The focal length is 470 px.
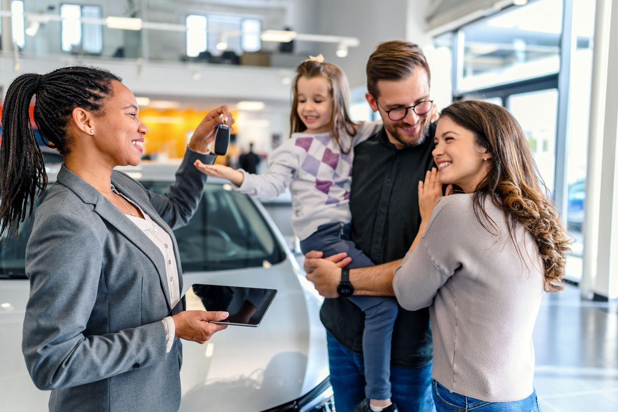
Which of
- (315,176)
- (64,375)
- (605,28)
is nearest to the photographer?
(64,375)

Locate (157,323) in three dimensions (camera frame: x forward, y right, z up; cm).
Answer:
(102, -33, -26)

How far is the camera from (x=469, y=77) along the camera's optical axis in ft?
25.5

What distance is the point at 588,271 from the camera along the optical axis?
4.70m

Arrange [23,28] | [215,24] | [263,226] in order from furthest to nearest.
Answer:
[215,24], [23,28], [263,226]

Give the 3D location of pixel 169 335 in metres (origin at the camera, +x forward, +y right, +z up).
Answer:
(1.03, -0.31, -0.29)

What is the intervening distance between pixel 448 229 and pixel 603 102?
4229 mm

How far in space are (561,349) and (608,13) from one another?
3090 mm

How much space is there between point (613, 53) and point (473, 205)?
4152mm

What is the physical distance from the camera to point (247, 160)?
37.6 ft

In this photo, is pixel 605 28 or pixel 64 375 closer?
pixel 64 375

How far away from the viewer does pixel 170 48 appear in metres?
10.8

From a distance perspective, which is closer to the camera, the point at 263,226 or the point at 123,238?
the point at 123,238

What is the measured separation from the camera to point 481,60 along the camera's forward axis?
8.06m

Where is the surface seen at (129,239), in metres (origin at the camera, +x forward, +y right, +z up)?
(1.02, -0.39, -0.07)

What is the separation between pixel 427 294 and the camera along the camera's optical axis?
1.16m

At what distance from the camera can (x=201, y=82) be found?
1091 centimetres

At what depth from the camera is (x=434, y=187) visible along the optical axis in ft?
4.23

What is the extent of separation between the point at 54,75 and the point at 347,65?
1050 cm

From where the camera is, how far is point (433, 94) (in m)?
7.16

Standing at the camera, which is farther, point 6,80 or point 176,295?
point 6,80

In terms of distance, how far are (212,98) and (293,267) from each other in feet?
33.5

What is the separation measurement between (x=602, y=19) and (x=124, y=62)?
30.0 ft
